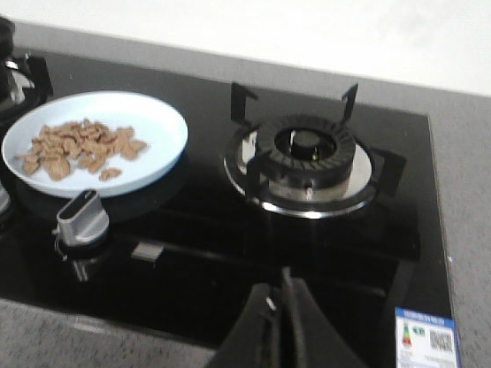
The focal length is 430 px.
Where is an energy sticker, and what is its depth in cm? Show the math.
Position in the image: (429, 354)
Edges: (396, 357), (459, 355)
Apparent span = √((459 − 396)² + (357 − 355)²) = 63 px
Real span ≈ 4.7 cm
Depth = focal length × real span ÷ apparent span = 430 × 4.7 ÷ 63 = 32.1 cm
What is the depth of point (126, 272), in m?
0.363
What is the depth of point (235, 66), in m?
0.696
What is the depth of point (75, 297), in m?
0.341
